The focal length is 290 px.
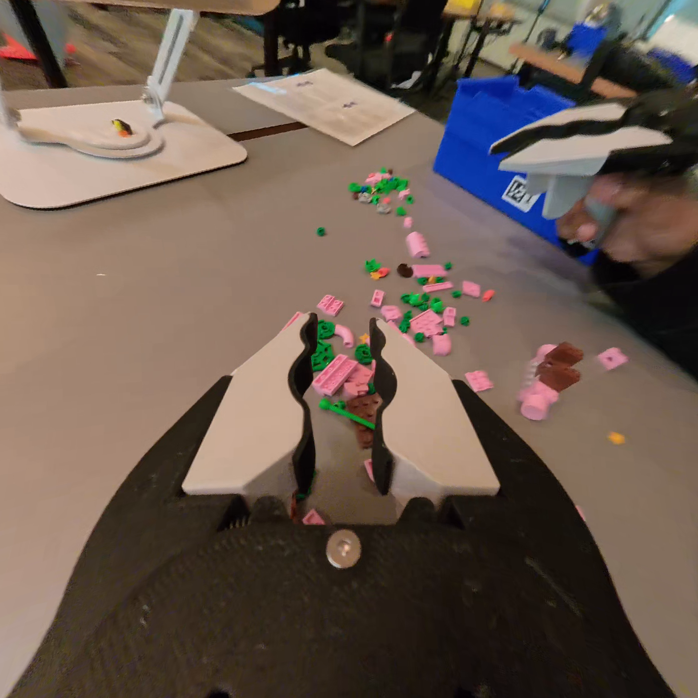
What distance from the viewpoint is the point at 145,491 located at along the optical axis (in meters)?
0.062

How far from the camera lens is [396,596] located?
1.76 inches

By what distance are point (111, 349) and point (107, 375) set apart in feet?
0.062

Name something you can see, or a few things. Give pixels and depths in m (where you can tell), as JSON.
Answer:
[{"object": "thin green stem", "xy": [345, 412], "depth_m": 0.184}, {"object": "long pink plate", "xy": [334, 374], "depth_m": 0.198}, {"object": "grey table", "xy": [151, 302], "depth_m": 0.207}, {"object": "blue bin", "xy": [502, 151]}]

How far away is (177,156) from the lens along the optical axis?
0.312 meters

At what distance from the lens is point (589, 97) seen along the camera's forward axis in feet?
3.831

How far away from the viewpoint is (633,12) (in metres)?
4.140

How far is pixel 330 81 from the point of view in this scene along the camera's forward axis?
1.906 ft

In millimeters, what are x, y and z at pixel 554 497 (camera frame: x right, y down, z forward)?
(44, 32, 62)

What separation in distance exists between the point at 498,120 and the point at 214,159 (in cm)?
33.9

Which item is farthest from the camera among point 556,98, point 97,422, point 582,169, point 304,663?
point 556,98

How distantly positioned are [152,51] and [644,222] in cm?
359.8

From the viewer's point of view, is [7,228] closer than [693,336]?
Yes

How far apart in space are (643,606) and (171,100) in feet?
2.175

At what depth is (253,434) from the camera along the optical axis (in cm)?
7.5

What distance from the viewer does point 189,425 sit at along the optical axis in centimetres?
7.8

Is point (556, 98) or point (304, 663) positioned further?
point (556, 98)

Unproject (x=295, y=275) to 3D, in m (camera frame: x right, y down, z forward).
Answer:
(-0.047, -0.064, 0.255)
